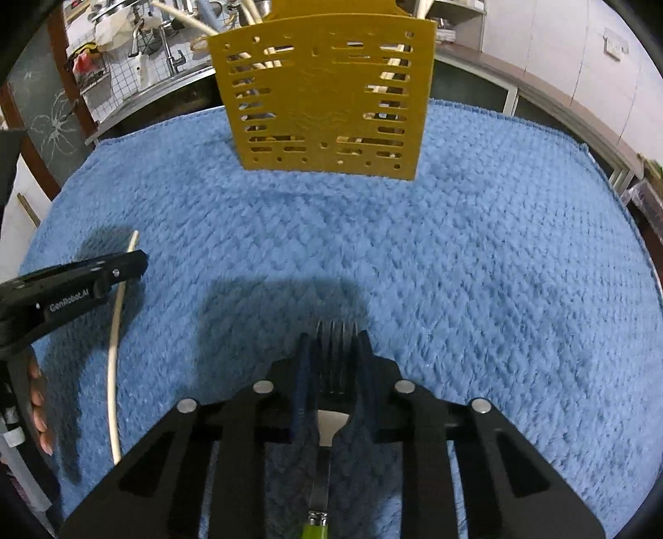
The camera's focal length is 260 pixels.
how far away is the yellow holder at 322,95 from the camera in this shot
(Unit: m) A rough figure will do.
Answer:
About 0.14 meters
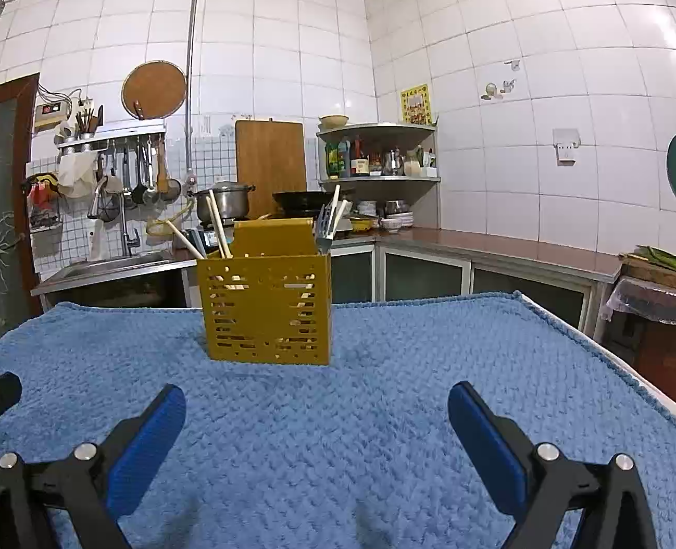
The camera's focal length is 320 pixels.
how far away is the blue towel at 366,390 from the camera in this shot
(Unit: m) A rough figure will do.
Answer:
About 0.31 meters
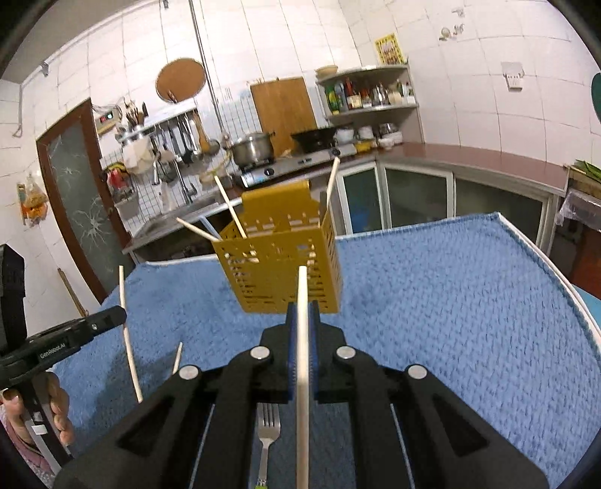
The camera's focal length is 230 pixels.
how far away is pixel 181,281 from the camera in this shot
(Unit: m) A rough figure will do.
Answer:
About 0.49 meters
